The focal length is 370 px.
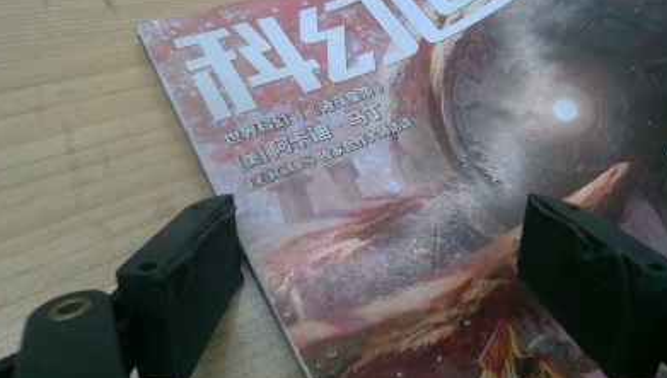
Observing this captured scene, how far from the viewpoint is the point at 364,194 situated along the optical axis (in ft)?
0.371

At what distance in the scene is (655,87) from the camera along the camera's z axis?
0.138 meters

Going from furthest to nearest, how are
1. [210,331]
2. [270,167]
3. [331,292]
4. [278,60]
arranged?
[278,60], [270,167], [331,292], [210,331]

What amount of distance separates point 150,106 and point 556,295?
0.132 meters

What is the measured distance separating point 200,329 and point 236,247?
0.072 ft

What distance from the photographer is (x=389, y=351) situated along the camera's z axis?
0.083 meters

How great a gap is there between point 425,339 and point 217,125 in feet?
0.297

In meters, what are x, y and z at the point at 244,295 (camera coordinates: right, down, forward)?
(-0.025, 0.030, 0.103)

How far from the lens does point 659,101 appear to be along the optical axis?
0.444 feet

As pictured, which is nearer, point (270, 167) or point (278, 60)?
point (270, 167)

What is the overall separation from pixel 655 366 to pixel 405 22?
138 millimetres

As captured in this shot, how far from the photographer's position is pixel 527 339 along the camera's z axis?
8.6 cm

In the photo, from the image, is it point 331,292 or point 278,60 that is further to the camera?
point 278,60

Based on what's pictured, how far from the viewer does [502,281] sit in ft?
0.304

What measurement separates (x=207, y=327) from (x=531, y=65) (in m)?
0.139

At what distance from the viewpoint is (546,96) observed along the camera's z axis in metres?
0.130

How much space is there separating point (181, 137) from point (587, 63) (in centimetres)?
15.0

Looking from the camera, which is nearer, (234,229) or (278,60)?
(234,229)

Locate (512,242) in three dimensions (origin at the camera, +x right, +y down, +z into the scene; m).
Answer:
(0.048, 0.015, 0.098)

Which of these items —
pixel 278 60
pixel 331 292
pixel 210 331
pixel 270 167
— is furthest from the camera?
pixel 278 60

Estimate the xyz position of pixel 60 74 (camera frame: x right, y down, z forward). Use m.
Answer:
(-0.095, -0.040, 0.131)

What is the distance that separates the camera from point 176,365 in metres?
0.063

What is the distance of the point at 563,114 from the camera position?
125mm
